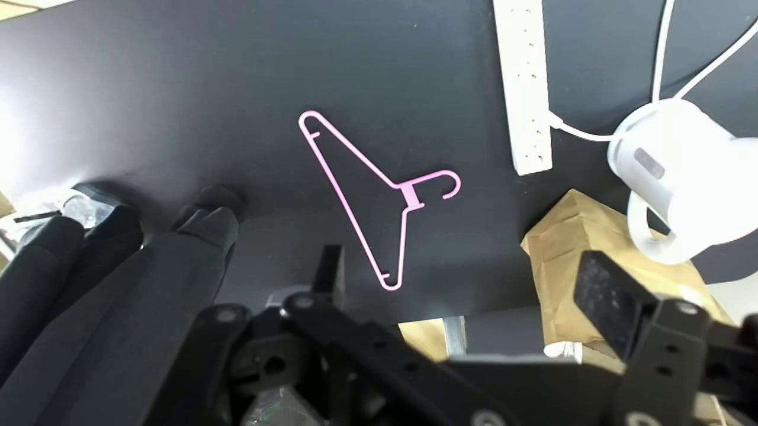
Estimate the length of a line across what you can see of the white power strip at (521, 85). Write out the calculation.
Physical size ~ 5.8 cm
Opposite edges: (503, 87), (547, 84)
Size in pixels = sqrt((547 - 503)**2 + (87 - 84)**2) = 44 px
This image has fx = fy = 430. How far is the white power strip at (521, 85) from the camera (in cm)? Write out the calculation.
Depth = focal length * physical size / size in pixels = 430 * 5.8 / 44 = 56.7 cm
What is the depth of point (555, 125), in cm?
60.1
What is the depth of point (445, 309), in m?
0.89
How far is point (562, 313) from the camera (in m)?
0.55
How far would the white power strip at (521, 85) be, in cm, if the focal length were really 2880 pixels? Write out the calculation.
Depth = focal length * physical size / size in pixels = 2880 * 5.8 / 44 = 379.6 cm
